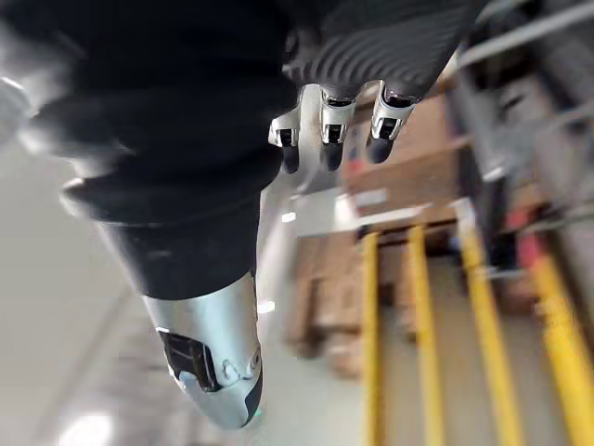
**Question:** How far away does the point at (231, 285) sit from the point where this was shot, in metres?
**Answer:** about 0.079 m

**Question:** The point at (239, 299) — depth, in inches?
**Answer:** about 3.2 in

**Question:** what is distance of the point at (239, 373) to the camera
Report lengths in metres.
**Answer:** about 0.084 m

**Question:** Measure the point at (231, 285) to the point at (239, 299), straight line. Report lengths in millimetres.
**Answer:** about 5 mm

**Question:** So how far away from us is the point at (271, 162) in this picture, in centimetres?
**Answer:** about 6.6 cm

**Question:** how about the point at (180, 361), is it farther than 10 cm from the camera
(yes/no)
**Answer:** no

